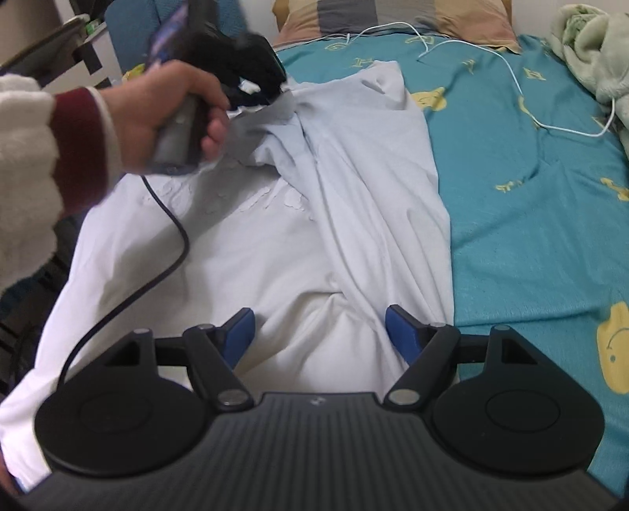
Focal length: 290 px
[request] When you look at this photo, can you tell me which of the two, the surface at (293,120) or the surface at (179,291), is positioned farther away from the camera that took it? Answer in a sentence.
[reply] As for the surface at (293,120) and the surface at (179,291), the farther away is the surface at (293,120).
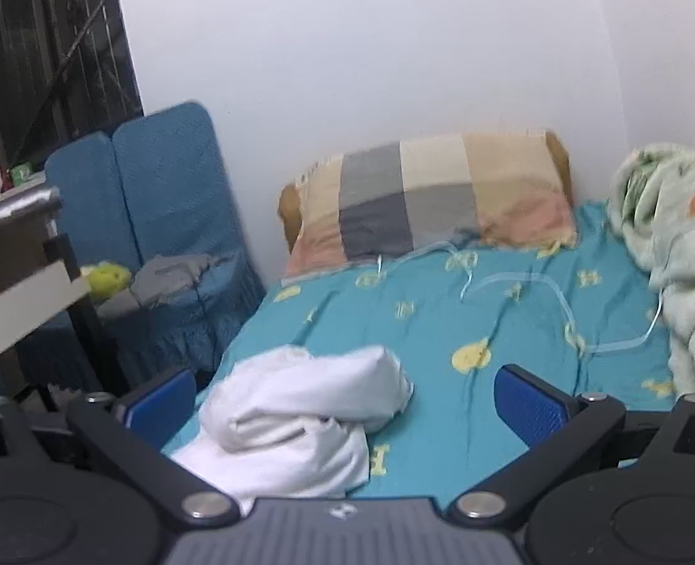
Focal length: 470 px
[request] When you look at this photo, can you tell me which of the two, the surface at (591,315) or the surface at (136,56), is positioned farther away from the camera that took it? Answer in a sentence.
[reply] As for the surface at (591,315) and the surface at (136,56), the farther away is the surface at (136,56).
